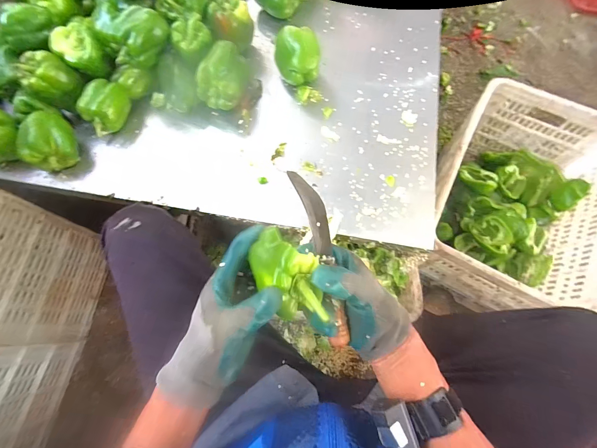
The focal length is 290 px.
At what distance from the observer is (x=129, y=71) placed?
0.608 m

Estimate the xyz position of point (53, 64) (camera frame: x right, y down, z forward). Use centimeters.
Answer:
(-45.9, -29.8, 54.5)

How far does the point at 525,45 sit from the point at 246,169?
1.306 metres

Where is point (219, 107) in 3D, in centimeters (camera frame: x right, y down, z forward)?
(-16.4, -24.3, 60.7)

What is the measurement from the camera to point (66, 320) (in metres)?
0.740

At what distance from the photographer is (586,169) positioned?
30.06 inches

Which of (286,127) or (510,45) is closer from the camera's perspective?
(286,127)

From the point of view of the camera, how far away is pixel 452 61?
44.55 inches

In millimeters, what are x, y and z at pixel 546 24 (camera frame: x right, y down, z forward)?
(982, -790, 1150)

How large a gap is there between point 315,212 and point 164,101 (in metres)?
0.497

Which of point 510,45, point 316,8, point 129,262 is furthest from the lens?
point 510,45

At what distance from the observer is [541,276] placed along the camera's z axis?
728 millimetres

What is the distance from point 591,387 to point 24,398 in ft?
3.423

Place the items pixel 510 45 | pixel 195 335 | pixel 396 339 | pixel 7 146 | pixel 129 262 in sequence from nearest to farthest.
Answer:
pixel 195 335 < pixel 396 339 < pixel 129 262 < pixel 7 146 < pixel 510 45

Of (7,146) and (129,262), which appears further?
(7,146)

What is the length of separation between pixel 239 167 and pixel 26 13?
1.614 ft

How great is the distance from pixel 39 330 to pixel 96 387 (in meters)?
0.253

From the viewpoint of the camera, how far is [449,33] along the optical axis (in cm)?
119.2

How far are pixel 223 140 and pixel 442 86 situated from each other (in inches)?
35.66

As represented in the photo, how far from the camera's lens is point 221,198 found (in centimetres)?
55.3

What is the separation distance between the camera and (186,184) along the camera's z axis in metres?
0.569

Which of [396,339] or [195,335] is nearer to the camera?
[195,335]

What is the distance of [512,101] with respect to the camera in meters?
0.777
